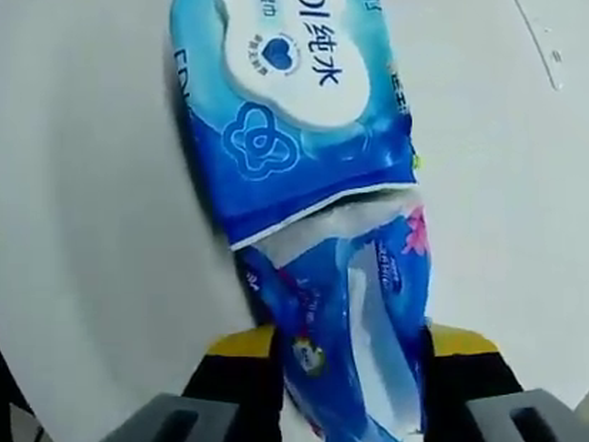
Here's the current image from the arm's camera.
Is the surface at 525,136 further back in the scene than the surface at 206,168?
yes

How long would a straight line from the surface at 464,186 to the surface at 525,136 be?
approximately 9.1 centimeters

is the camera less than 40 centimeters away from the surface at 226,264
yes

Quick one: depth of the surface at 548,176?
approximately 19.9 centimeters

Depth estimate for the surface at 479,54, please.
approximately 18.6 centimeters

What distance separates the surface at 464,186 from the camera?
approximately 18.4 centimeters

Estimate the distance that separates the surface at 226,264 and the surface at 485,19.
approximately 29.5 centimeters

How far does the camera sit from the surface at 485,19?
approximately 18.7 centimeters

